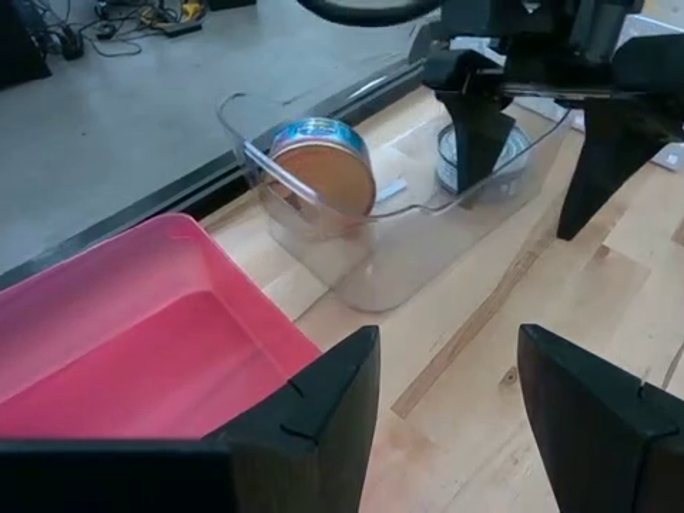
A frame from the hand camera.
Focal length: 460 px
Query: how far to the pink tray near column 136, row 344 from gripper tips in each direction
Report lengths in centimetres.
Result: left 19.5, down 10.2, forward 17.3
Query: is the gripper right of the tuna can near column 502, row 187
Result: No
Query: Side offset from my fingertips to the tin can near column 318, row 148 (centimetres)?
Result: left 6.6
Query: Along the direction of approach, how far does the tuna can near column 502, row 187 lie ahead of the tips (centimetres)? Digits only.
Result: 24.8
Query: After going 8 cm forward, am I still short of the tin can near column 318, row 148?
Result: Yes
